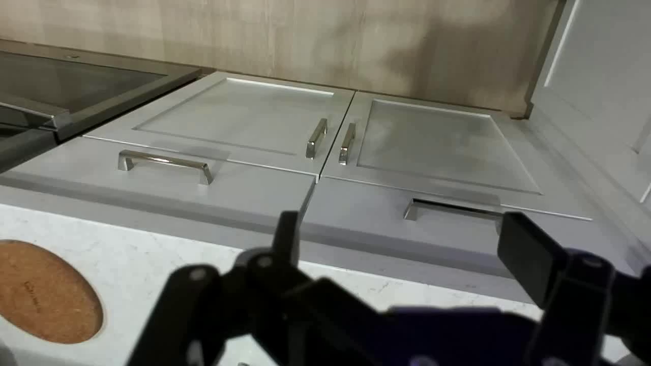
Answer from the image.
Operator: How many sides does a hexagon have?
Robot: A hexagon has six sides.
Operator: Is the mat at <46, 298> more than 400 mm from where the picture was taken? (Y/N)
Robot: Y
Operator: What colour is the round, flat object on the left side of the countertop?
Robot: Brown
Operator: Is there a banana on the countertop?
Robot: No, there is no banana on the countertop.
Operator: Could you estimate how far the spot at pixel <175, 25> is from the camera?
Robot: 1220 mm
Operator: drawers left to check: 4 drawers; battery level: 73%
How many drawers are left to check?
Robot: 4 drawers
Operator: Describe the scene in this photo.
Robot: The view looks over a pale countertop towards light-coloured kitchen drawers and cabinet doors with shiny metal handles. A round, flat, cork-like piece lies on the counter at the left, and a dark-fronted appliance is at the upper left. Black gripper parts fill much of the lower edge.
